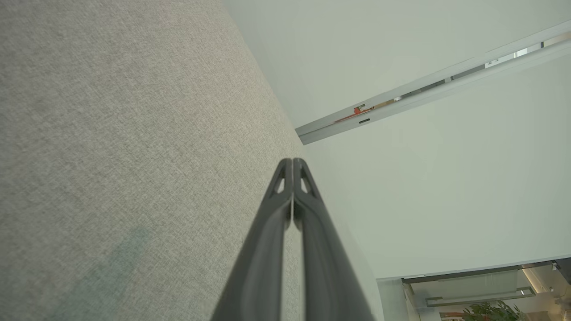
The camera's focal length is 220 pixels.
Q1. Camera-to-pixel [515, 244] range in m?
A1. 0.844 metres

Q2. From the camera, how far is pixel [377, 68] in m?
A2. 0.609 metres

Q3. Find the distance between pixel [88, 248] and pixel [409, 229]. Answer in m.
A3. 1.054 metres

